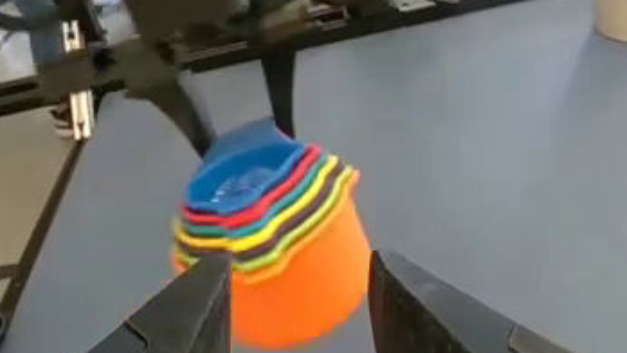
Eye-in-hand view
Q: Check: the point at (570, 99) nearer than 1000 mm to camera? Return a boolean.
A: true
Q: How far do you reckon the point at (400, 121) is from the point at (557, 117)?
A: roughly 135 mm
Q: The point at (346, 29) — depth?
A: roughly 721 mm
Q: Is it the point at (400, 121) or the point at (60, 258) that's farther from the camera?
A: the point at (400, 121)
Q: In this image, is the point at (557, 117) over 200 mm away from the camera? Return a boolean.
A: true
Q: What's the z-distance of the point at (508, 159) from the camera?
A: roughly 504 mm
Q: I'd like the distance from the camera to the point at (501, 130).
A: roughly 537 mm
